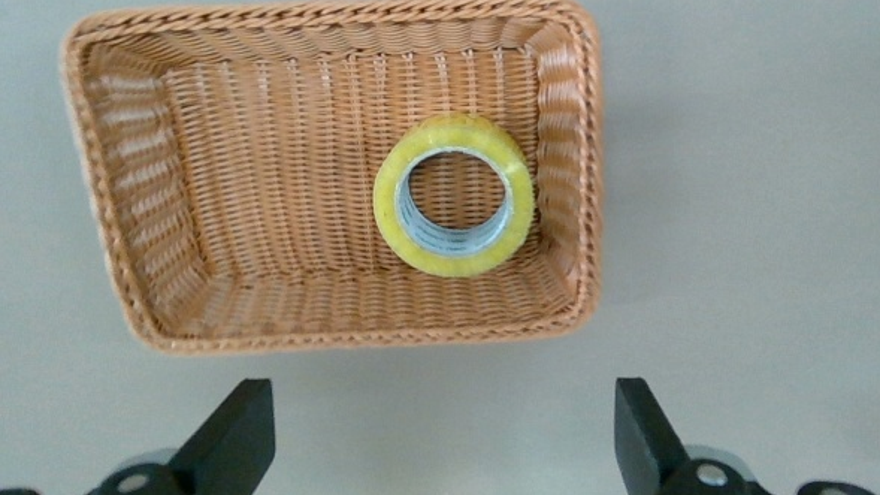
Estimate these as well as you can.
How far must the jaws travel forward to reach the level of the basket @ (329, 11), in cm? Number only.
20.6
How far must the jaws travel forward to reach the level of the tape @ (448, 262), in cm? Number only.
24.5
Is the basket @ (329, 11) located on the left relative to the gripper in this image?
Yes.
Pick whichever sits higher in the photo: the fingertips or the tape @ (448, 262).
The tape @ (448, 262).
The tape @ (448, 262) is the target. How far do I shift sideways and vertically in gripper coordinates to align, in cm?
1.4 to the left, 2.3 down
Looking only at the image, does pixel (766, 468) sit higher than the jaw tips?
No.
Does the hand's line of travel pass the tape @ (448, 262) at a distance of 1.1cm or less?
No.
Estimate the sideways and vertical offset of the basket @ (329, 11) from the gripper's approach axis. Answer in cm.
8.5 to the left, 14.4 up
